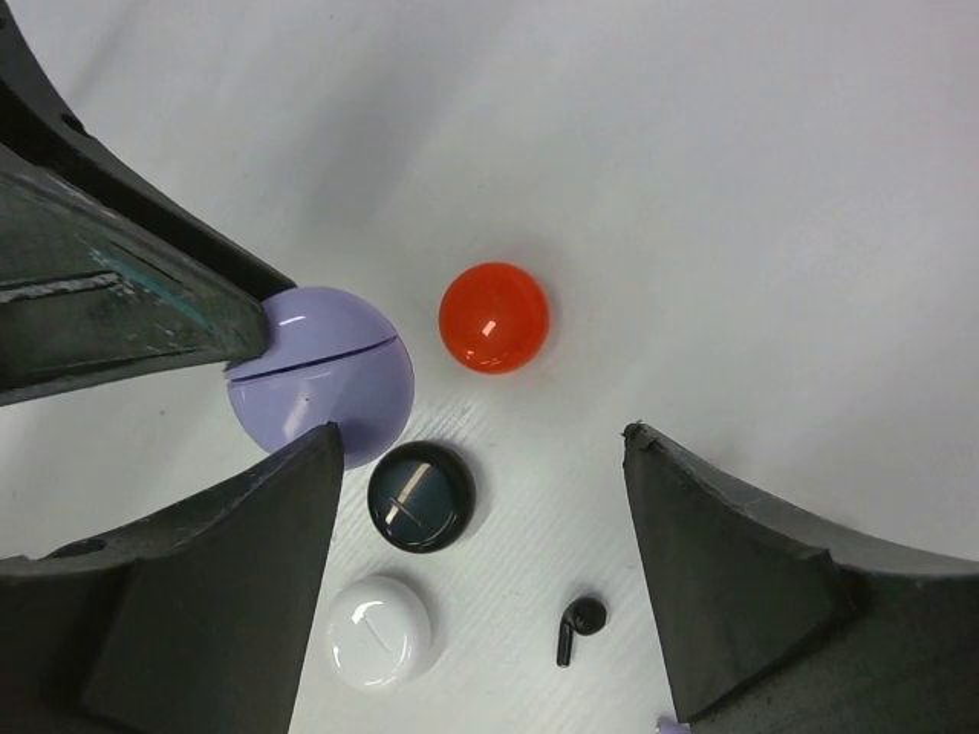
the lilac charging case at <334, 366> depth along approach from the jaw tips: 1.0 cm
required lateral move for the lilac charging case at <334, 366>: left
